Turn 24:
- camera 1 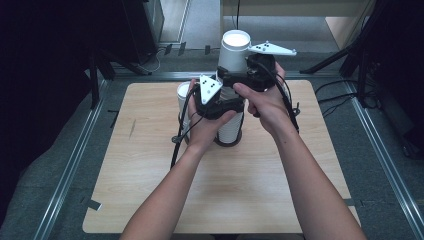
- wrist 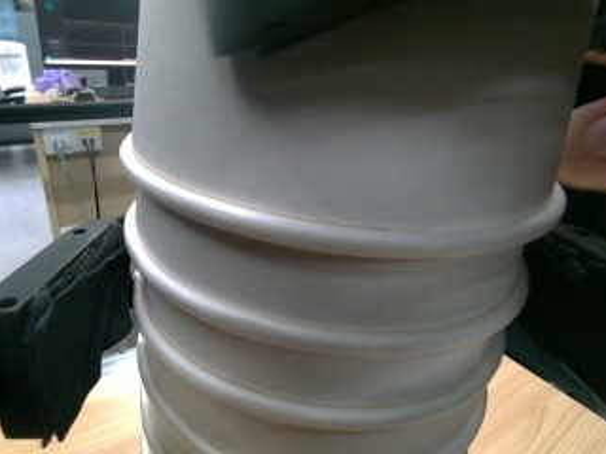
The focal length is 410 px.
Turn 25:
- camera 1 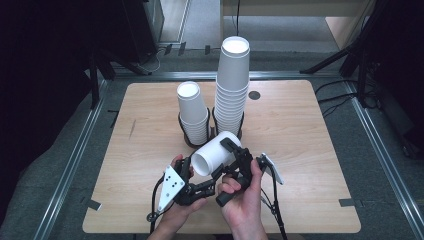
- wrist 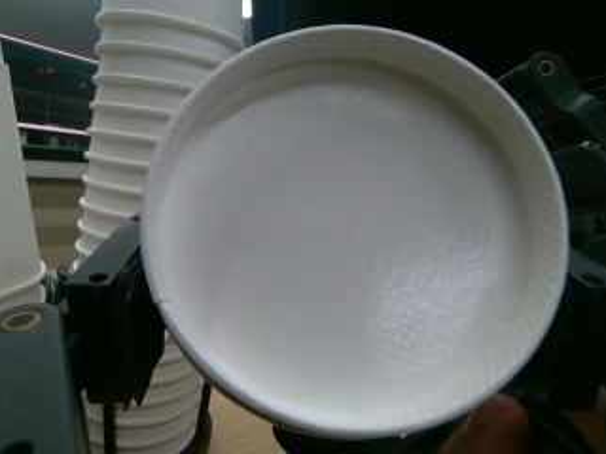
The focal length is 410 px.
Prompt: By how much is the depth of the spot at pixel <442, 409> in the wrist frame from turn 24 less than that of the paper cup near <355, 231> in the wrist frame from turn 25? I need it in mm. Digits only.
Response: 22

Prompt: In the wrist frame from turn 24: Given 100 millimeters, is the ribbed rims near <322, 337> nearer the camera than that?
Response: yes

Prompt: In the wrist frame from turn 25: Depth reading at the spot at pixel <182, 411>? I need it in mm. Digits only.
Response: 261

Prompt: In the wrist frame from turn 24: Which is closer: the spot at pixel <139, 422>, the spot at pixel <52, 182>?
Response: spot at pixel <139, 422>

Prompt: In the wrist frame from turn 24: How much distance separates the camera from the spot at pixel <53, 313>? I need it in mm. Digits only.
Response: 63

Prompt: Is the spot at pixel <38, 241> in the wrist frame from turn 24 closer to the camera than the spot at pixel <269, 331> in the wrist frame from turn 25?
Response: no

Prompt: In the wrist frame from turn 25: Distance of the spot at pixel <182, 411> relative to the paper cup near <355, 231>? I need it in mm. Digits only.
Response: 229

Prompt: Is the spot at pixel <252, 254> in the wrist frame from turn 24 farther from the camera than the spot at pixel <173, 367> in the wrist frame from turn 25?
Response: no

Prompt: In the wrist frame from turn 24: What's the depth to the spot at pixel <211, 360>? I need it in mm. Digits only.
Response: 62

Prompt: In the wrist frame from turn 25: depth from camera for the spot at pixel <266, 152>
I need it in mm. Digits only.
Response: 87

